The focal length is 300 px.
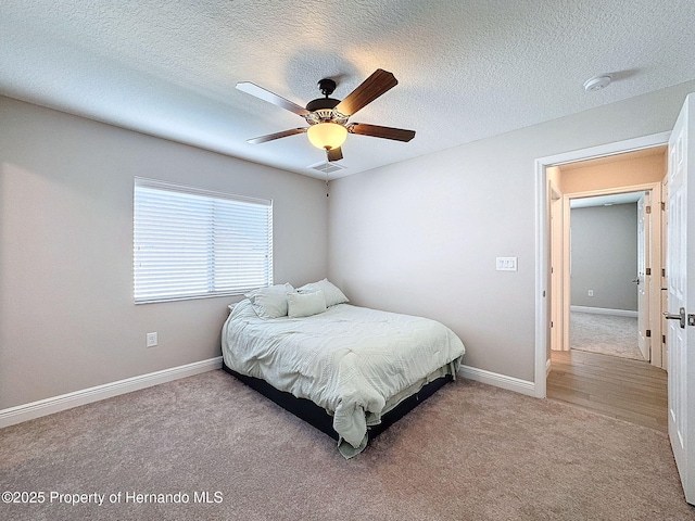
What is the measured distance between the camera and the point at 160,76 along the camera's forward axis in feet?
6.51

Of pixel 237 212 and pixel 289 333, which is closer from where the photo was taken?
pixel 289 333

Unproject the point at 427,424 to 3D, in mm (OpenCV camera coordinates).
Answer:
(599, 1235, 2244)

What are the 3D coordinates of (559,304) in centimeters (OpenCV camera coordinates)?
(278, 58, 392)

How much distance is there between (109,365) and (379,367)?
8.08ft

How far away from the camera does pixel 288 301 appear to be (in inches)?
130

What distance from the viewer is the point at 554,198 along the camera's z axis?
385 centimetres

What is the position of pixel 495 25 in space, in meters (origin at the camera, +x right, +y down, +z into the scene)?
(0.77, -1.23, 1.56)

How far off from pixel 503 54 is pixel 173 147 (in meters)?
3.05

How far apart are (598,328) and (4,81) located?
7.78m

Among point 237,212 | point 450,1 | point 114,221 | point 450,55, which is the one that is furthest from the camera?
point 237,212

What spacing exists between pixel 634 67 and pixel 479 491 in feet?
8.91

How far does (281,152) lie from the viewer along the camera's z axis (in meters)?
3.39

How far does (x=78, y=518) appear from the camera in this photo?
57.2 inches

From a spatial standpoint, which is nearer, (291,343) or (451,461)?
(451,461)

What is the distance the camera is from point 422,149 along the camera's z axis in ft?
10.9

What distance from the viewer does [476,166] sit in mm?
3088

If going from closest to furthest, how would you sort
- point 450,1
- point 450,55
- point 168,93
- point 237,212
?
point 450,1 → point 450,55 → point 168,93 → point 237,212

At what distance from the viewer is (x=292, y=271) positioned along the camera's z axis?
4188mm

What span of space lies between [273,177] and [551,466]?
389cm

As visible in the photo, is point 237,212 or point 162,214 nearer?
point 162,214

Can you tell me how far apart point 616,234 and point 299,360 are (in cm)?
722

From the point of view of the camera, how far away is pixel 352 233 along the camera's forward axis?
4.32m
